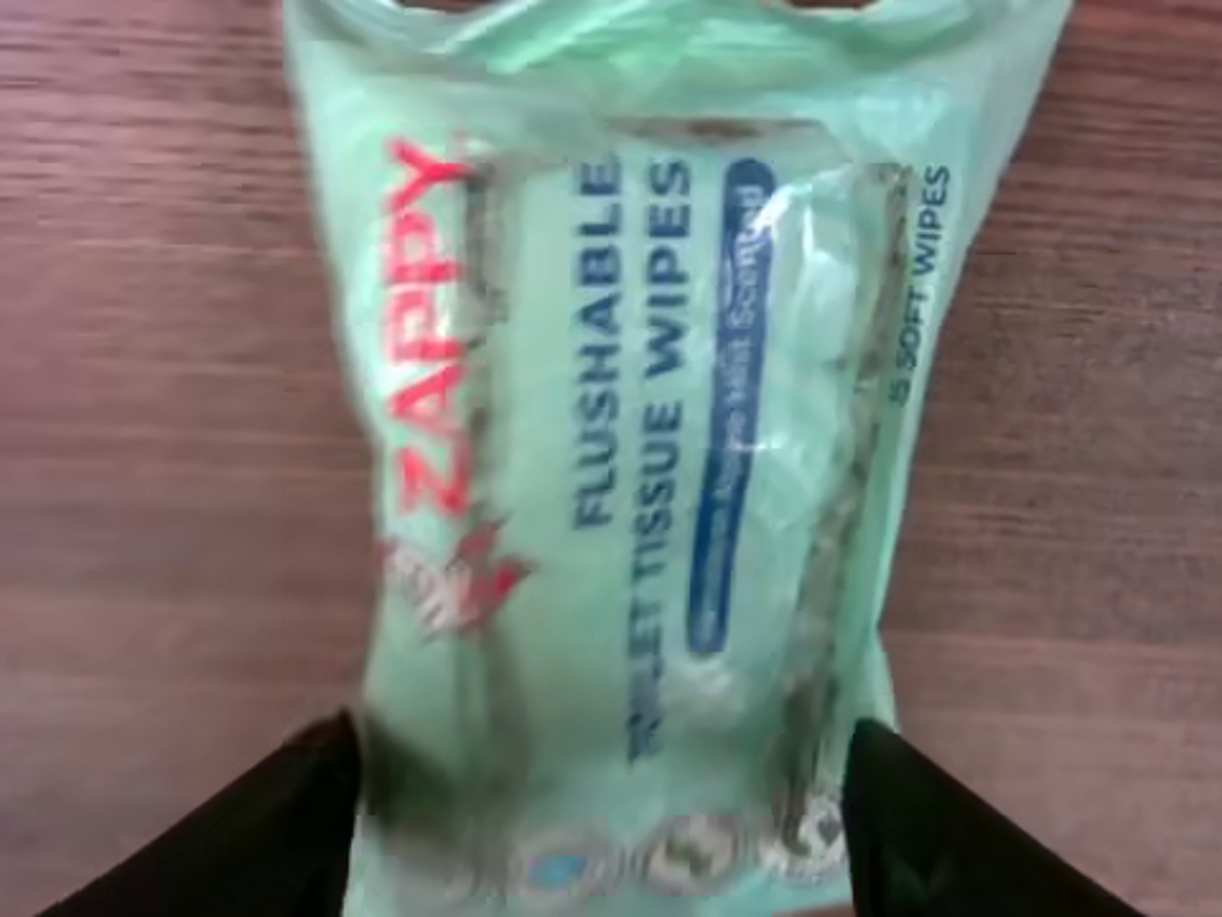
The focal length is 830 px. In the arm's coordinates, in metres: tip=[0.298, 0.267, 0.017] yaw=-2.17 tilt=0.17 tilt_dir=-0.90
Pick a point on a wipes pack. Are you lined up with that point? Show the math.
Wipes pack: at (635, 485)
Going straight down, the gripper lands at: (598, 759)
Error right in the picture ~ 0.003 m
Error up in the picture ~ 0.035 m
Picture right, in the arm's axes = (cos(yaw), sin(yaw)) = (cos(-2.17), sin(-2.17)) = (-0.564, -0.826)
Picture up, in the arm's axes = (-sin(yaw), cos(yaw)) = (0.826, -0.564)
Move = error right * picture right + error up * picture up = 0.003 * (-0.564, -0.826) + 0.035 * (0.826, -0.564) = (0.027, -0.022) m
New position = tip + move = (0.298, 0.267) + (0.027, -0.022) = (0.325, 0.245) m
Length of the move = sqrt(0.027**2 + (-0.022)**2) = 0.035 m
Lined up (within 0.02 m)? 0.035 >= 0.02, so no
